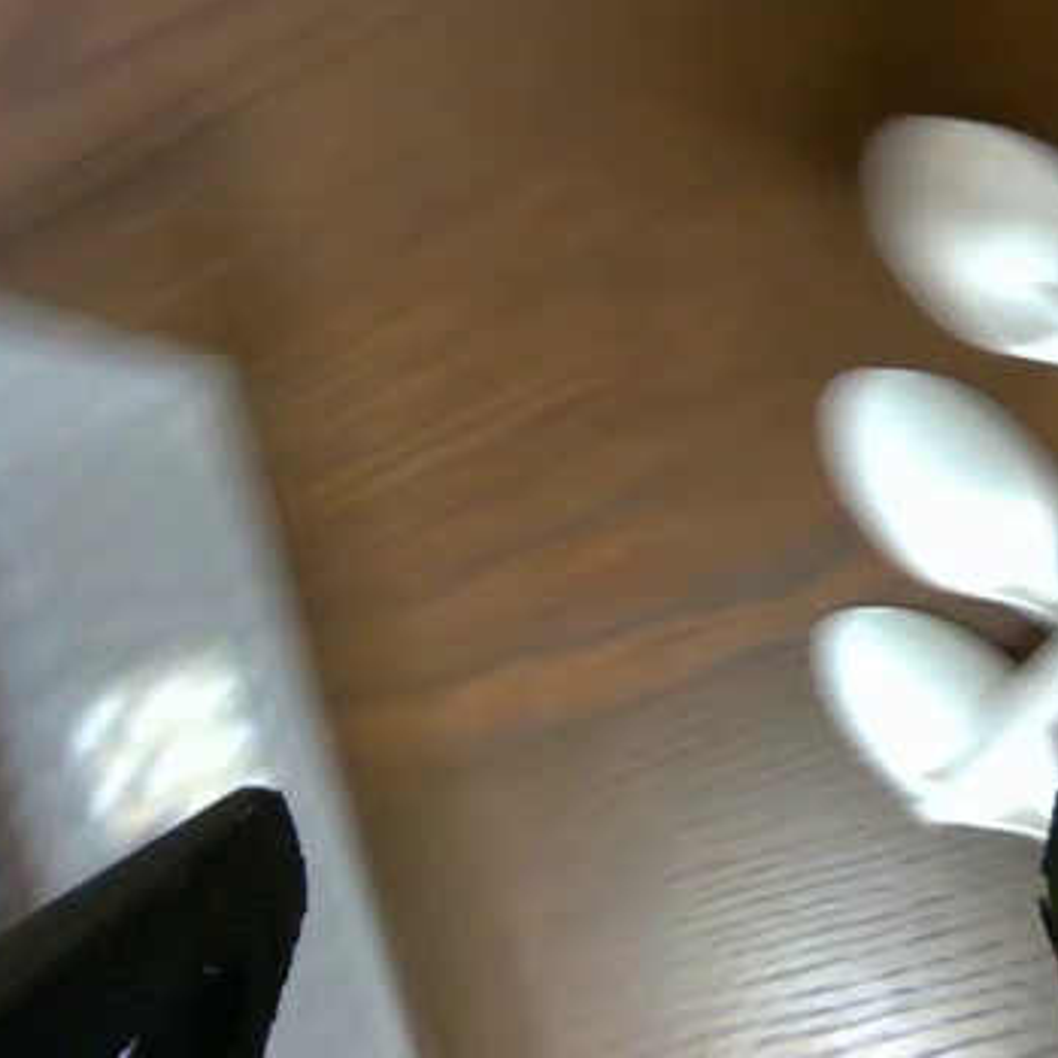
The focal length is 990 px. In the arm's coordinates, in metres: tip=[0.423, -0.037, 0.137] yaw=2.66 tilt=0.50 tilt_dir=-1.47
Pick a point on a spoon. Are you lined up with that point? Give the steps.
Spoon: pixel (938, 465)
Going straight down, the gripper lands at: (836, 646)
Error right in the image ~ 0.023 m
Error up in the image ~ 0.044 m
Image right, in the arm's axes = (cos(yaw), sin(yaw)) = (cos(2.66), sin(2.66)) = (-0.886, 0.463)
Image up, in the arm's axes = (-sin(yaw), cos(yaw)) = (-0.463, -0.886)
Move = error right * image right + error up * image up = 0.023 * (-0.886, 0.463) + 0.044 * (-0.463, -0.886) = (-0.041, -0.028) m
Target = tip + move = (0.423, -0.037) + (-0.041, -0.028) = (0.382, -0.065) m
Length of the move = sqrt((-0.041)**2 + (-0.028)**2) = 0.050 m
Lined up (within 0.02 m)? 0.050 >= 0.02, so no
